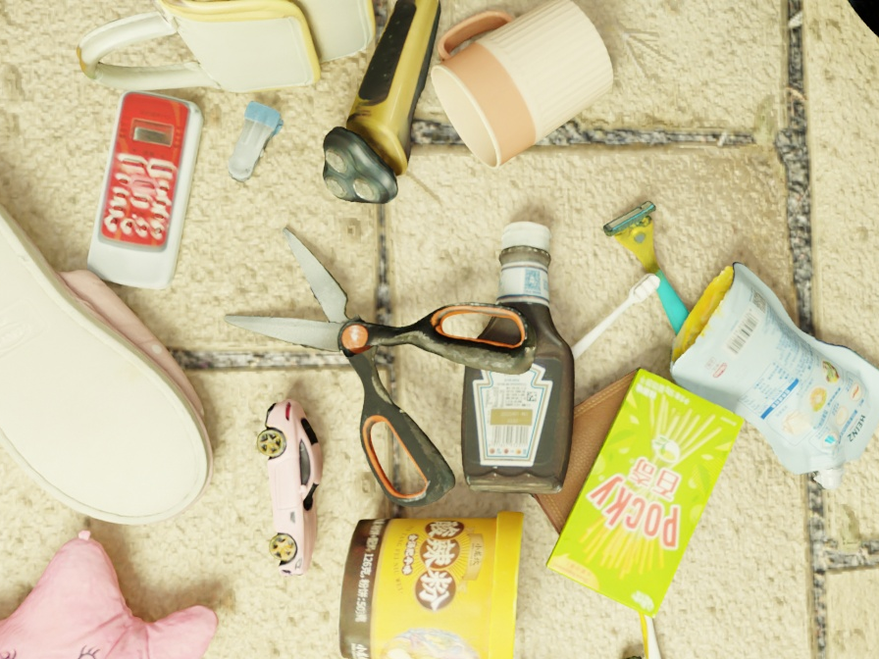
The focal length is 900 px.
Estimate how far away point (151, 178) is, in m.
0.617
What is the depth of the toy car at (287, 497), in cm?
62.5
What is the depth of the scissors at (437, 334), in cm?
62.2
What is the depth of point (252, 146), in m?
0.632
